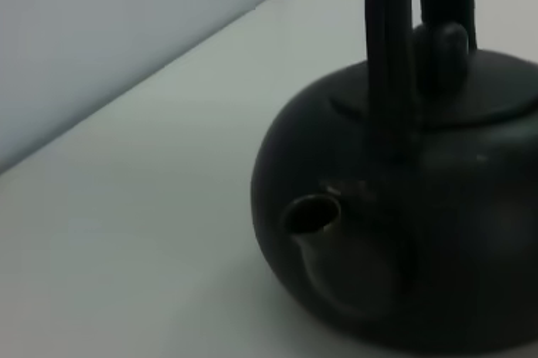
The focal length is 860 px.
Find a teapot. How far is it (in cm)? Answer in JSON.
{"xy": [463, 213], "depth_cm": 26.9}
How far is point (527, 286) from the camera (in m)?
0.275
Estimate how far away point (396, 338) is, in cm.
30.0
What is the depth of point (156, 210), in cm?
44.0
